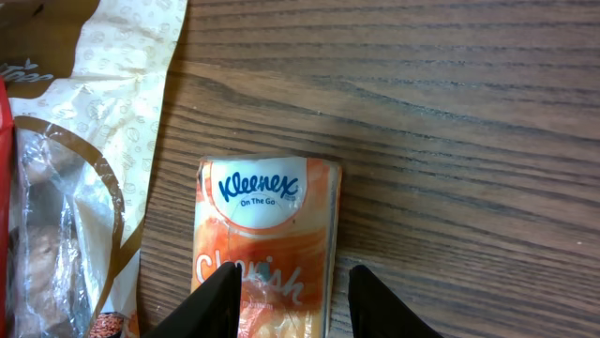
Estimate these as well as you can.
How far must the end effector move forward until its tips are level with the packet at (265, 224)? In m, please. Use a full sentence.
Moving straight along its axis, the tool tip reaches the level of the packet at (265, 224) after 0.017 meters.
Which side would I find the packet at (265, 224) on relative to my fingers, left or right? Use a full sentence.
Relative to the end effector, the packet at (265, 224) falls on the left.
